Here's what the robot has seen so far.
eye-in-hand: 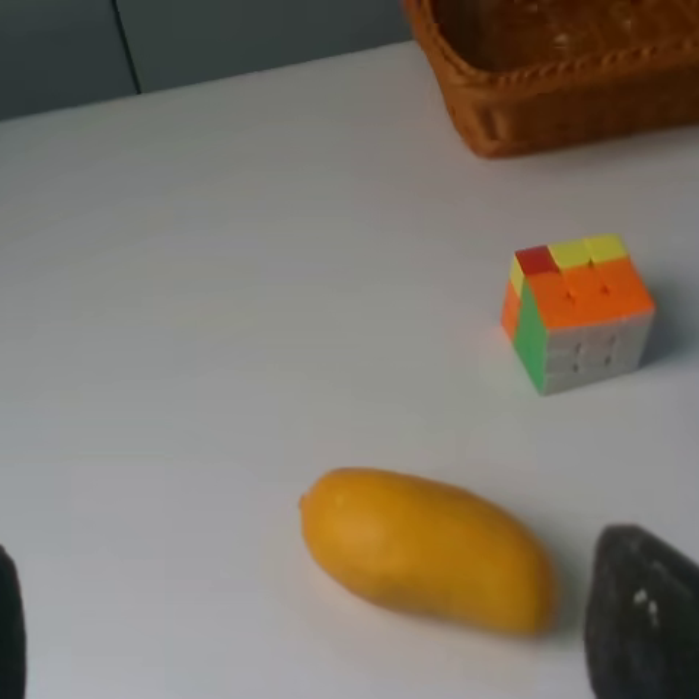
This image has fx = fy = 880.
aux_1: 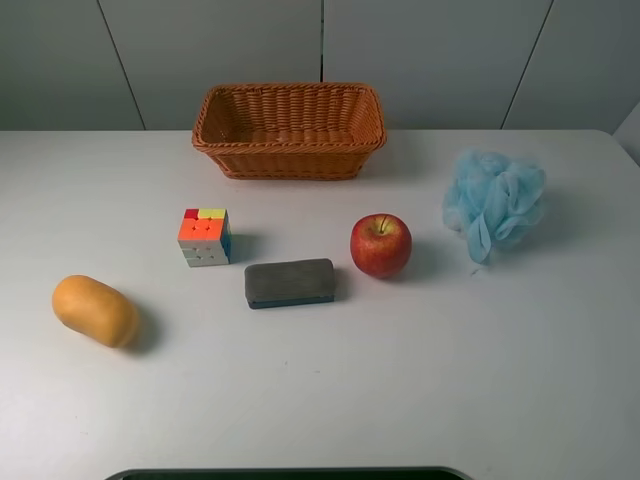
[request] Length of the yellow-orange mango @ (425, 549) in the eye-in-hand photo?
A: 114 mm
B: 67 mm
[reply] A
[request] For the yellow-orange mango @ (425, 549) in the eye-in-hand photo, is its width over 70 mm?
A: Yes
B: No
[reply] B
